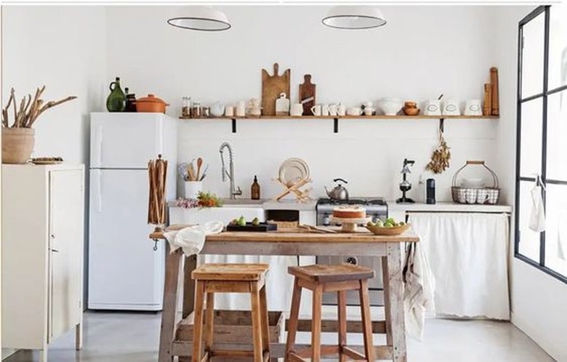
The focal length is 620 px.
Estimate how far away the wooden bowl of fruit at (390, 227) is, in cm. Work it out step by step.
Endpoints: (365, 226), (408, 226)
Actual size ≈ 24.9 cm
Size in the image = 408 − 365 = 43 px
Distance from the camera = focal length × actual size / size in the image = 620 × 24.9 / 43 = 359.0 cm
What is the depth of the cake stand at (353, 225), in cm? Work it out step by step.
Endpoints: (330, 220), (371, 219)
Actual size ≈ 24.4 cm
Size in the image = √((371 − 330)² + (220 − 219)²) = 41 px
Distance from the camera = focal length × actual size / size in the image = 620 × 24.4 / 41 = 369.0 cm
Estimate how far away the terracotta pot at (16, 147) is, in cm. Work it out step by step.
Endpoints: (18, 127), (18, 163)
Actual size ≈ 22.0 cm
Size in the image = 163 − 127 = 36 px
Distance from the camera = focal length × actual size / size in the image = 620 × 22.0 / 36 = 378.9 cm
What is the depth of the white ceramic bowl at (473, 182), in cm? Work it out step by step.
Endpoints: (460, 182), (484, 182)
Actual size ≈ 22.1 cm
Size in the image = 484 − 460 = 24 px
Distance from the camera = focal length × actual size / size in the image = 620 × 22.1 / 24 = 570.9 cm
